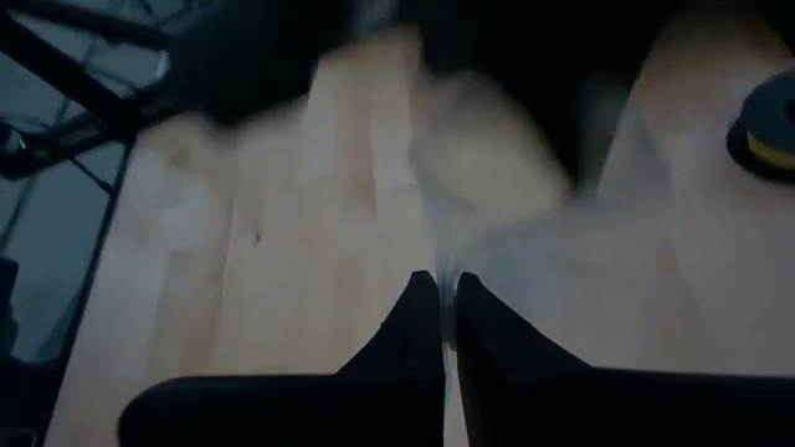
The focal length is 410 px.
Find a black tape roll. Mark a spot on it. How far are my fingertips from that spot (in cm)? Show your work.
Where the fingertips would meet: at (438, 293), depth ≈ 10.9 cm
Black tape roll: at (760, 140), depth ≈ 25.4 cm
Forward = object depth - fingertip depth = 25.4 - 10.9 = 14.5 cm
Right of the fingertips ≈ 21.9 cm
Down from the fingertips ≈ -7.2 cm
Distance = √(forward² + right² + down²) = √(14.5² + 21.9² + (-7.2)²) = 27.2 cm
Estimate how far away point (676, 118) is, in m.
0.31
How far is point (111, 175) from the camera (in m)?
0.57
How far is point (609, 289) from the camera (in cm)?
27.5
